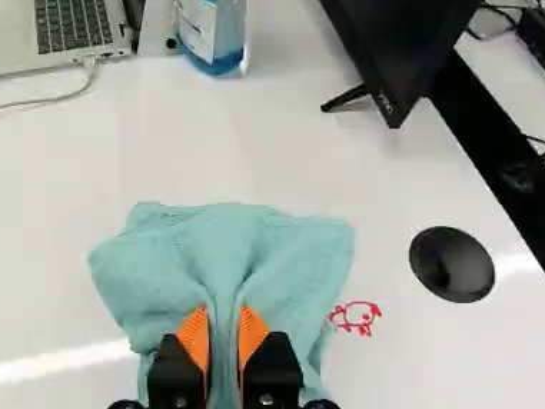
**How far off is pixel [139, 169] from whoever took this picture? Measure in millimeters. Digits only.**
399

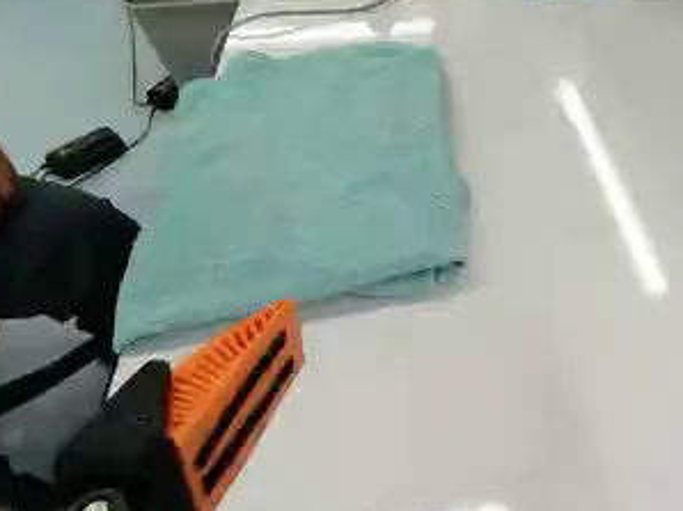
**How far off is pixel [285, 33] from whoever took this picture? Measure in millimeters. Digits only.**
522

